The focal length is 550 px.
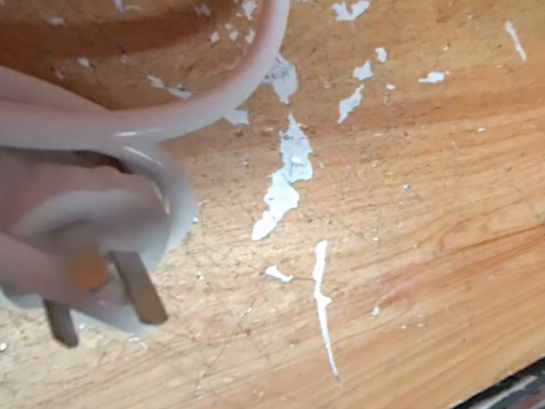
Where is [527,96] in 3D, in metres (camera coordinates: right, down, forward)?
(0.107, -0.043, 0.213)

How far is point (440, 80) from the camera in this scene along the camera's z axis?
0.635ft

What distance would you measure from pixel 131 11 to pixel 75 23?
13mm

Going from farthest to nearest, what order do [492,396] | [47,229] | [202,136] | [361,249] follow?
[492,396], [361,249], [202,136], [47,229]

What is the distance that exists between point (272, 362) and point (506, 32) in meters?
0.145

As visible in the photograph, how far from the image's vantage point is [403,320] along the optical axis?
8.36 inches

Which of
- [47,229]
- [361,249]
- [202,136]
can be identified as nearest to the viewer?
[47,229]

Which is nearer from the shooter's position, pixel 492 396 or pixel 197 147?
pixel 197 147

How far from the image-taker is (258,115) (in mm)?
170

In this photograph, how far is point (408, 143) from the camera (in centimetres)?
19.4

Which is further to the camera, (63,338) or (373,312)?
(373,312)

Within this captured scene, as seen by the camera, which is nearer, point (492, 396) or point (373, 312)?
point (373, 312)

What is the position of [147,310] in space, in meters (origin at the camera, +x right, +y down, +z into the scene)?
(-0.024, 0.020, 0.123)

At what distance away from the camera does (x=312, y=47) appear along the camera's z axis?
0.563 feet

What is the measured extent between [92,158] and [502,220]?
0.166m

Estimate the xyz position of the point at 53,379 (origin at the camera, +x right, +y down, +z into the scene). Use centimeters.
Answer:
(-5.6, 4.3, 16.5)

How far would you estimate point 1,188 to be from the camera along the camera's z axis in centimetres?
12.3

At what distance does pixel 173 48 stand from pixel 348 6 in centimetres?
5.7

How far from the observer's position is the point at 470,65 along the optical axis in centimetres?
19.8

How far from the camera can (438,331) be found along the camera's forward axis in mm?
221

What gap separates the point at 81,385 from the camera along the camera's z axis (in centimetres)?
16.9

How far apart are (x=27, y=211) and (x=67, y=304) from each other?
0.019 m

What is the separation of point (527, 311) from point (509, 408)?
0.049m
